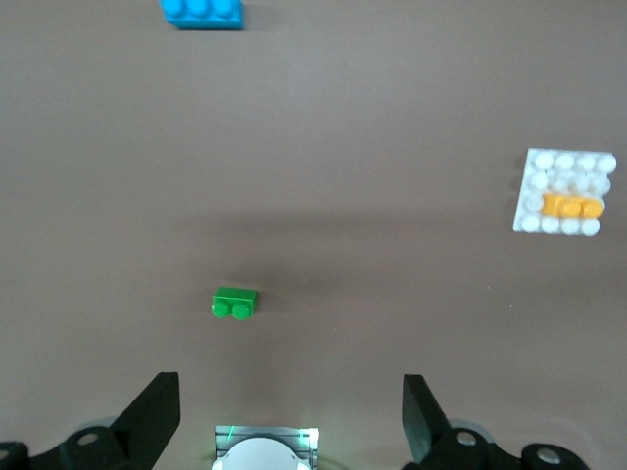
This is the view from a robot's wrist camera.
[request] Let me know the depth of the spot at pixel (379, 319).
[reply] 64.5 cm.
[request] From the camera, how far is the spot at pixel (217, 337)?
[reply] 65.3 cm.
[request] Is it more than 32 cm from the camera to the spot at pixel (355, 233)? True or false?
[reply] True.
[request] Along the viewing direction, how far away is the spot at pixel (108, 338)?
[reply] 65.2 cm.
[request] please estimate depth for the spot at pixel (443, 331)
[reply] 65.2 cm.
